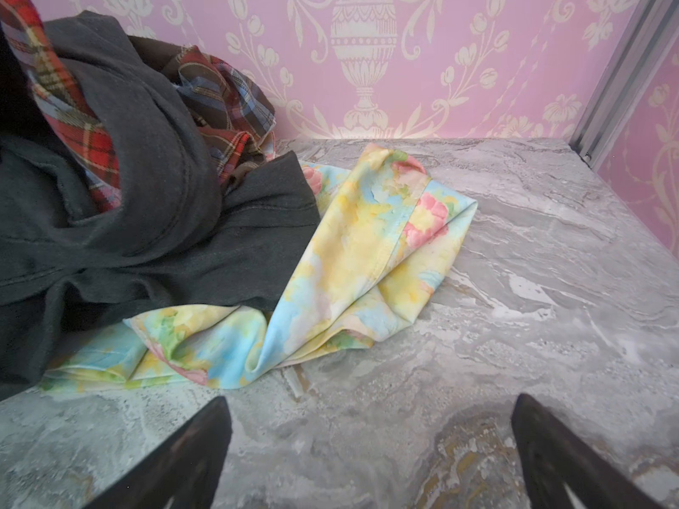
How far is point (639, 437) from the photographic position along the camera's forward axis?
146mm

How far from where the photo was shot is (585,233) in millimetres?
248

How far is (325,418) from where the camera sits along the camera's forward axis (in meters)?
0.17

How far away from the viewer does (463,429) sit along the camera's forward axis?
160mm

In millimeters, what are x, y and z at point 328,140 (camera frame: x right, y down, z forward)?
(-13, -150, 402)

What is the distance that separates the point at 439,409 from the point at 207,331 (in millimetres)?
148

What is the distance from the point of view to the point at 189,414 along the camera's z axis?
184mm

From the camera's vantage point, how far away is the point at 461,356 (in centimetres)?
18.7

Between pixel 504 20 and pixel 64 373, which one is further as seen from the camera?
pixel 504 20

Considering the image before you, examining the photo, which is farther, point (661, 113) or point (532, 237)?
point (661, 113)

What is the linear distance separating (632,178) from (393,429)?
0.42 meters

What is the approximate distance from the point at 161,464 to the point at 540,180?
38.2 cm

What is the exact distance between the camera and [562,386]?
16.7 centimetres

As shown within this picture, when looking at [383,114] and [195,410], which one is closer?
[195,410]

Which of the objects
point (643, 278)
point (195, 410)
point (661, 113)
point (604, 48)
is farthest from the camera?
point (604, 48)

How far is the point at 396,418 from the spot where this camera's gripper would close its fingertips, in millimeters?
88

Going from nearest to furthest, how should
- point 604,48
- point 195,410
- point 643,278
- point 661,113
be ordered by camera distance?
point 195,410, point 643,278, point 661,113, point 604,48

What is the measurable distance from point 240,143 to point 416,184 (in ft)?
0.48

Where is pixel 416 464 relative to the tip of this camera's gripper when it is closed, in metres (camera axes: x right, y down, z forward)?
(0.033, 0.057, 0.058)

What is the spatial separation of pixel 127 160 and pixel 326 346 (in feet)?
0.47

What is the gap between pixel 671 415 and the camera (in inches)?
5.91

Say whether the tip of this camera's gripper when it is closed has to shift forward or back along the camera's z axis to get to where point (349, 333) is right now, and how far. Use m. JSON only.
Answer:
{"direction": "forward", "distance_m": 0.093}

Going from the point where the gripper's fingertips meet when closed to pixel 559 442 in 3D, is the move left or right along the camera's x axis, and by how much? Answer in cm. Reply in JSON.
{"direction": "right", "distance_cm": 4.7}

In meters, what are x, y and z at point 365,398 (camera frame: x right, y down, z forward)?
(0.017, 0.083, 0.177)

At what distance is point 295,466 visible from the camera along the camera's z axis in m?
0.16

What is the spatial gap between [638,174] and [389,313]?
1.262ft

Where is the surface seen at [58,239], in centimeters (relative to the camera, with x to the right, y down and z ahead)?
(-13.3, -0.7, 15.1)
